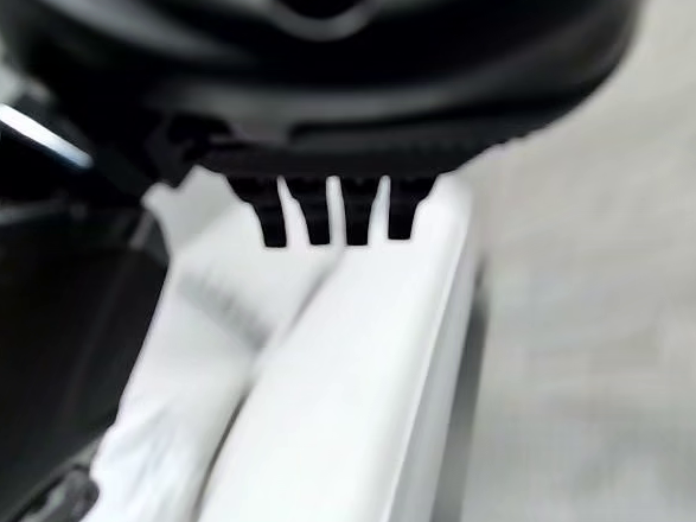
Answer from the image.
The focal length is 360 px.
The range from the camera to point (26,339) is 7.2 cm.
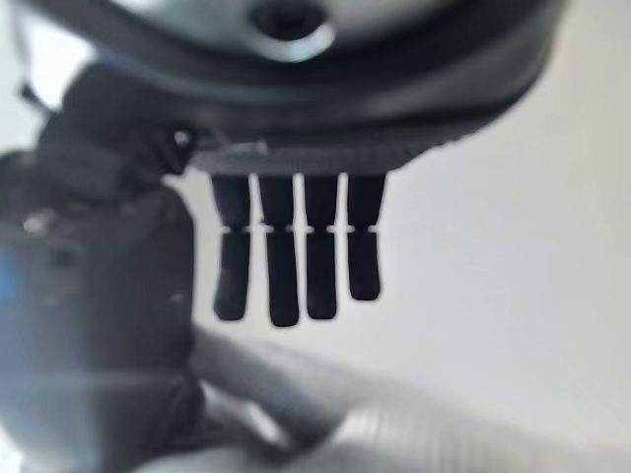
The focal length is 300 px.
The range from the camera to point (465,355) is 47.4 cm.
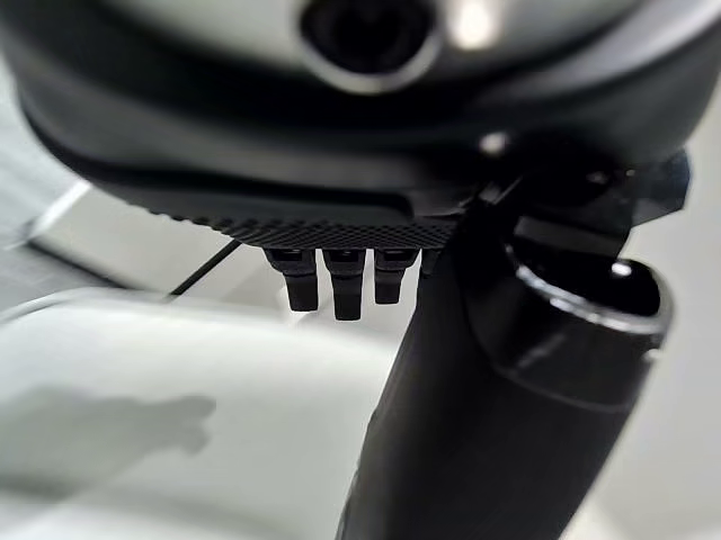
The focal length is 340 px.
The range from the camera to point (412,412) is 7.5 cm.
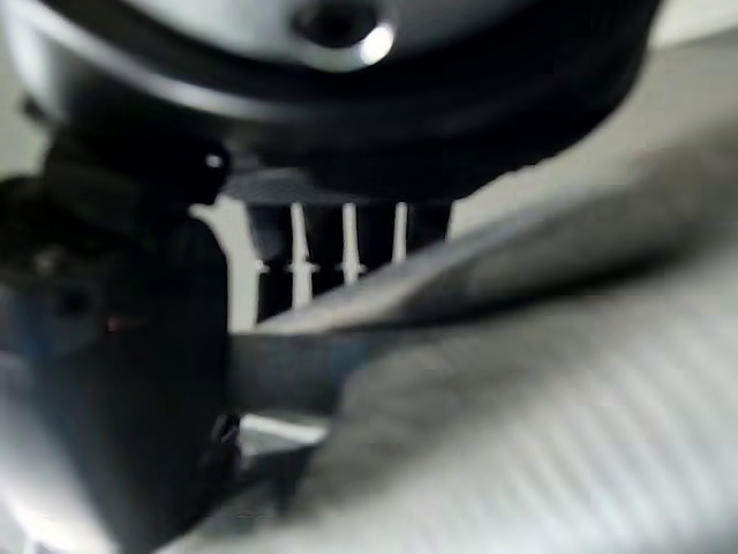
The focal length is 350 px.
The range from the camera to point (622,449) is 4.2 cm.
